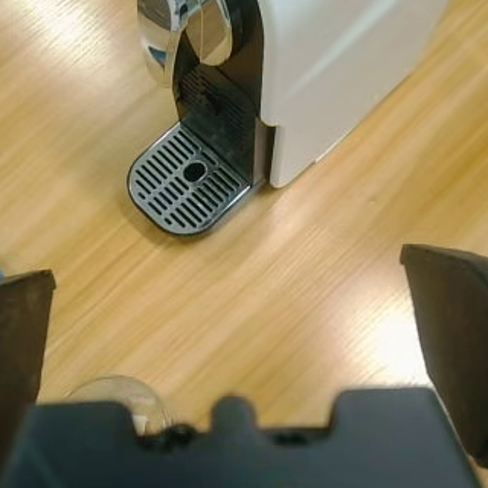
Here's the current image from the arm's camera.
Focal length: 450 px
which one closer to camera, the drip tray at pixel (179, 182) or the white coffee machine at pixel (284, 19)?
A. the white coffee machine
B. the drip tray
A. the white coffee machine
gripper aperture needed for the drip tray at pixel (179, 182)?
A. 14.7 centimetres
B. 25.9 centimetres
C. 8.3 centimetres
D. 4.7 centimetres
C. 8.3 centimetres
